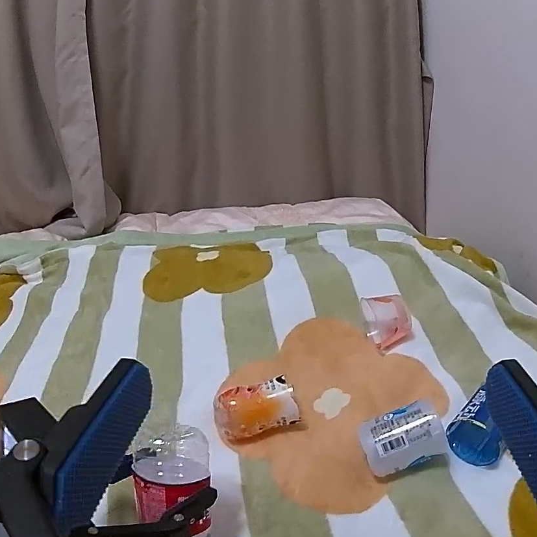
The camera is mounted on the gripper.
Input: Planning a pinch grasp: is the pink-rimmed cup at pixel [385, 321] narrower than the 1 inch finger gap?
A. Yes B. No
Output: B
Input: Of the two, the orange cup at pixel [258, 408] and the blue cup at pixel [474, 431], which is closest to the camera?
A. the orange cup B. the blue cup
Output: B
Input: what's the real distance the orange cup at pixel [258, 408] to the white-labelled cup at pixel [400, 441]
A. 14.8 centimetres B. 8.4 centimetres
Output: A
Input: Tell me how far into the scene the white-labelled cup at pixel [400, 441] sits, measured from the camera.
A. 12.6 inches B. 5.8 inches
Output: A
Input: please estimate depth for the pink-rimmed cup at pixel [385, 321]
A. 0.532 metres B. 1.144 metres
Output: A
